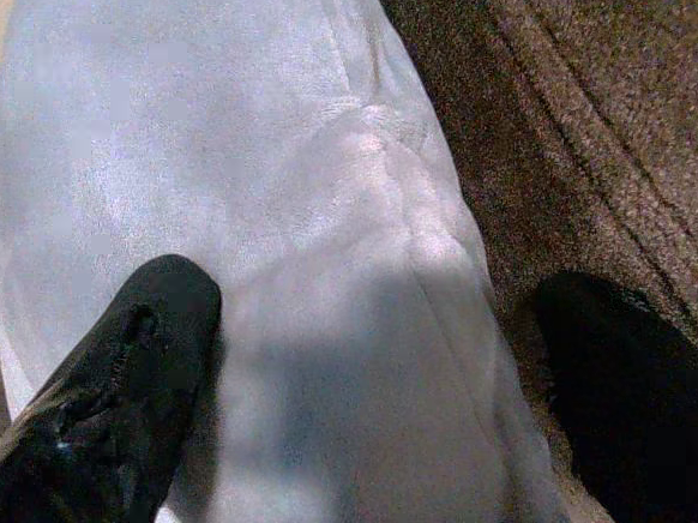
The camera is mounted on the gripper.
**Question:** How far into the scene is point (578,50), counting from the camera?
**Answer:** about 3.8 in

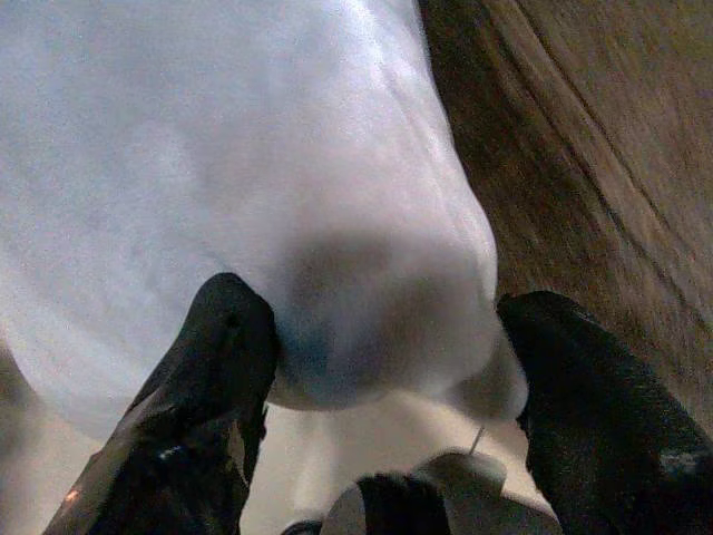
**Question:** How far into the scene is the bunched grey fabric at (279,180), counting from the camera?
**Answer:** about 3.2 in

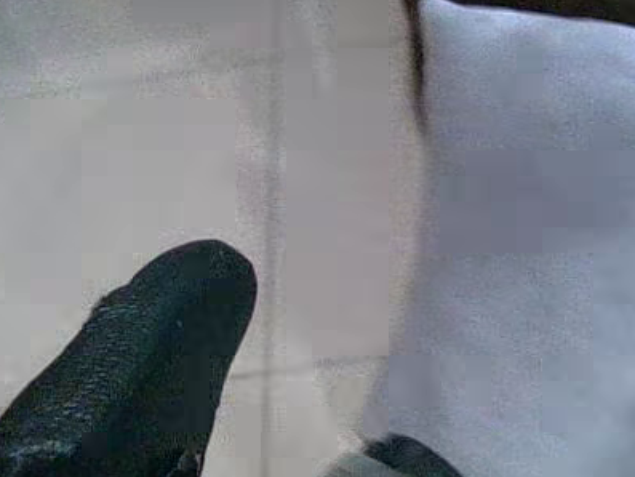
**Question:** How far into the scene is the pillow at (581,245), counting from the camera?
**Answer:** about 16.5 in

